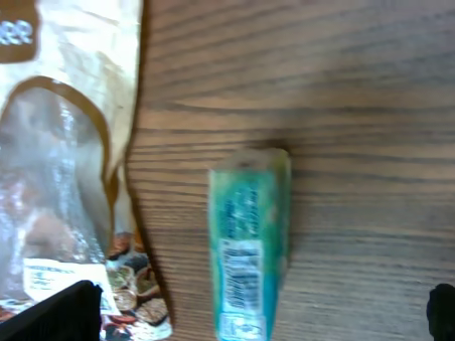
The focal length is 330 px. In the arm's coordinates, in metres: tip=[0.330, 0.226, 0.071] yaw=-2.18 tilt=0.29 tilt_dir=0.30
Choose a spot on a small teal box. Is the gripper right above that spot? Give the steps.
Small teal box: pixel (246, 241)
Spot straight below the gripper: (307, 210)
Error right in the image ~ -0.016 m
Error up in the image ~ 0.004 m
Image right, in the arm's axes = (cos(yaw), sin(yaw)) = (cos(-2.18), sin(-2.18)) = (-0.572, -0.820)
Image up, in the arm's axes = (-sin(yaw), cos(yaw)) = (0.820, -0.572)
Move = error right * image right + error up * image up = -0.016 * (-0.572, -0.820) + 0.004 * (0.820, -0.572) = (0.012, 0.011) m
Goal = tip + move = (0.330, 0.226) + (0.012, 0.011) = (0.342, 0.237) m
Length of the move = sqrt(0.012**2 + 0.011**2) = 0.016 m
Lined up (within 0.02 m)? 0.016 < 0.02, so yes
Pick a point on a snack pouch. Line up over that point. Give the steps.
Snack pouch: pixel (44, 150)
Spot straight below the gripper: (307, 210)
Error right in the image ~ -0.132 m
Error up in the image ~ 0.030 m
Image right, in the arm's axes = (cos(yaw), sin(yaw)) = (cos(-2.18), sin(-2.18)) = (-0.572, -0.820)
Image up, in the arm's axes = (-sin(yaw), cos(yaw)) = (0.820, -0.572)
Move = error right * image right + error up * image up = -0.132 * (-0.572, -0.820) + 0.030 * (0.820, -0.572) = (0.100, 0.091) m
Goal = tip + move = (0.330, 0.226) + (0.100, 0.091) = (0.430, 0.317) m
Length of the move = sqrt(0.100**2 + 0.091**2) = 0.135 m
Lined up before moving (within 0.02 m)? 0.135 >= 0.02, so no
